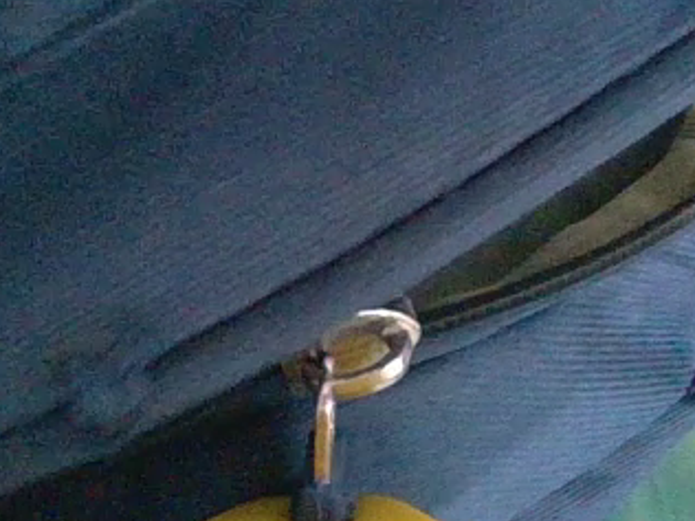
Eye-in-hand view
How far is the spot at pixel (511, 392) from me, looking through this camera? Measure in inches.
Around 4.1 in.

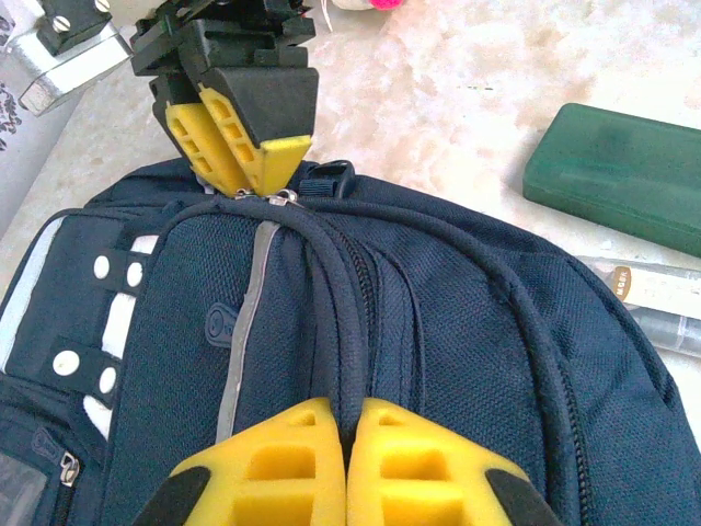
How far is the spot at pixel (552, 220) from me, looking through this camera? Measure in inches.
Around 11.2 in.

